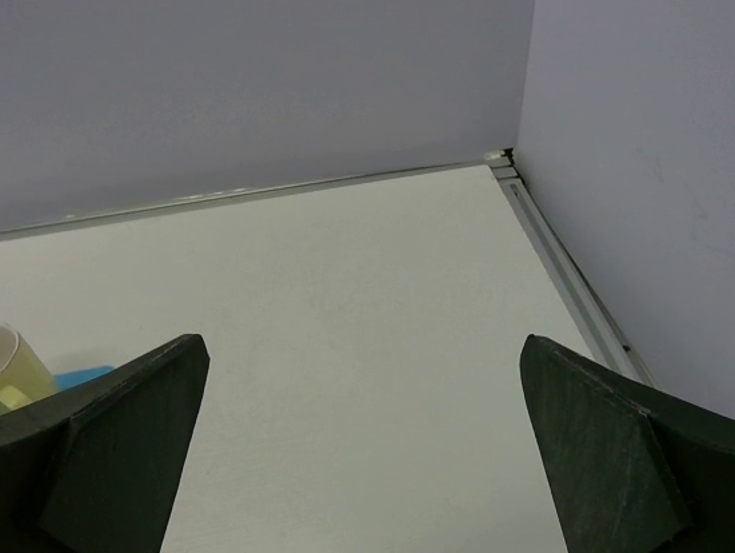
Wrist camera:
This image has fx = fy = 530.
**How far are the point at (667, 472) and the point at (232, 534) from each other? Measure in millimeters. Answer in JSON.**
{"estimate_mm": 434}

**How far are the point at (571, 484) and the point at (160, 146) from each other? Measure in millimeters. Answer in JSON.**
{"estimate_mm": 734}

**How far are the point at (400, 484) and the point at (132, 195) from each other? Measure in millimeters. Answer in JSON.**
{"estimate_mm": 582}

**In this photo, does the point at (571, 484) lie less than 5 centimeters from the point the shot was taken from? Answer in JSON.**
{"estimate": false}

